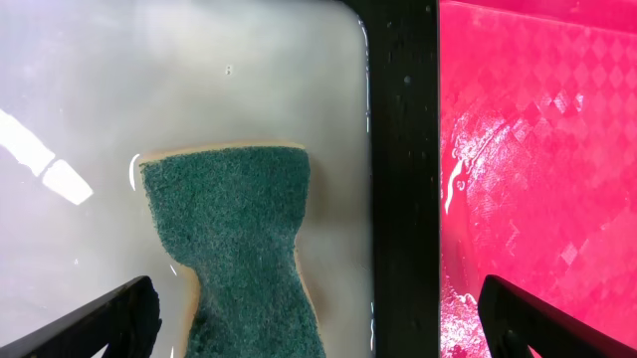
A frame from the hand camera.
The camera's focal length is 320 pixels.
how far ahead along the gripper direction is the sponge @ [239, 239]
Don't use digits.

Nineteen millimetres

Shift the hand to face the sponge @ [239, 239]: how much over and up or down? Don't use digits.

Left twenty-six millimetres; up six millimetres

